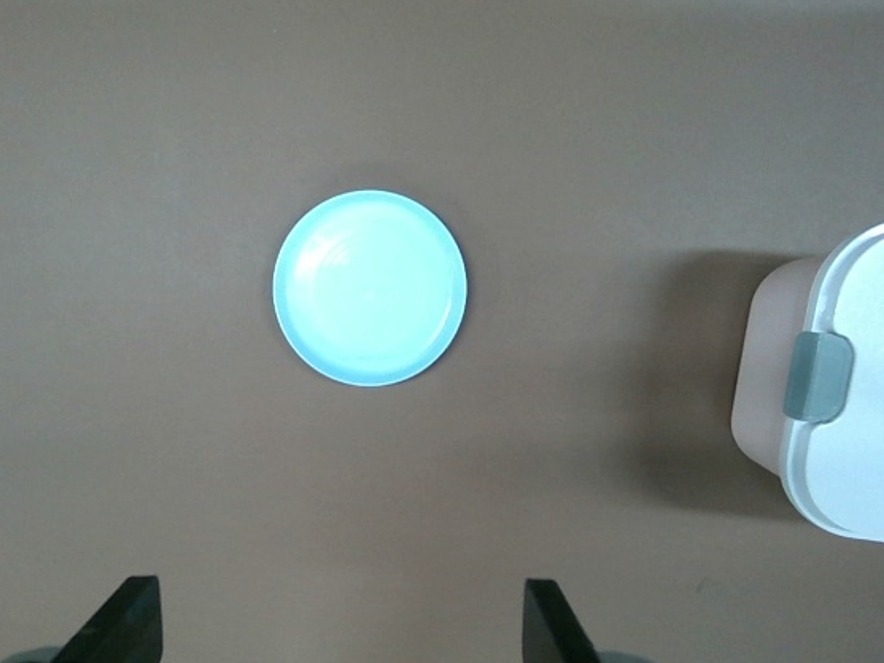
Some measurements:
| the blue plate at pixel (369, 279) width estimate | 18.5 centimetres. |
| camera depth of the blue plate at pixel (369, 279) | 59.9 centimetres. |
